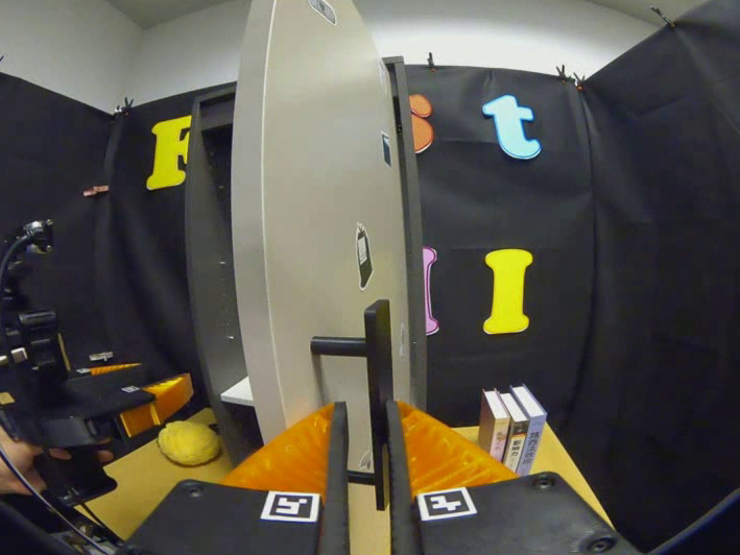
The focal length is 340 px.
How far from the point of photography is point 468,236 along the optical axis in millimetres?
1018

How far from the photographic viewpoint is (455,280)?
3.396 ft

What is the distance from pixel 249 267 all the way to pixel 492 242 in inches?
39.07

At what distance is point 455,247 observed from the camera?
3.363 feet

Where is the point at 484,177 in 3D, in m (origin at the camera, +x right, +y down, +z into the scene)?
(0.379, -0.363, 0.996)

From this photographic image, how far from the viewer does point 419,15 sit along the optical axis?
99.5cm

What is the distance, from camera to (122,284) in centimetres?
85.7

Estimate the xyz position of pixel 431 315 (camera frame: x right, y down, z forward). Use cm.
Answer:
(19.8, 14.1, 105.3)

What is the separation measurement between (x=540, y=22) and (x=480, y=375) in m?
1.733

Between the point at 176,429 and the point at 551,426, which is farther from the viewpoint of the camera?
the point at 551,426

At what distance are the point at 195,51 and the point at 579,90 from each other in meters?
1.530

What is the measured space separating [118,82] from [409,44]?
118.7 cm

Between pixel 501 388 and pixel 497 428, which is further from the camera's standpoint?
pixel 501 388

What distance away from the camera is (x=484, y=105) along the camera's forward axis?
3.190ft

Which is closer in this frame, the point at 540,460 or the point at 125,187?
the point at 540,460

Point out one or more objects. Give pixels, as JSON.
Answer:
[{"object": "table", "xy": [150, 484]}]

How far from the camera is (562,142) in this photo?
0.963 meters

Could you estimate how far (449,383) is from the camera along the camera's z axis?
3.521 feet
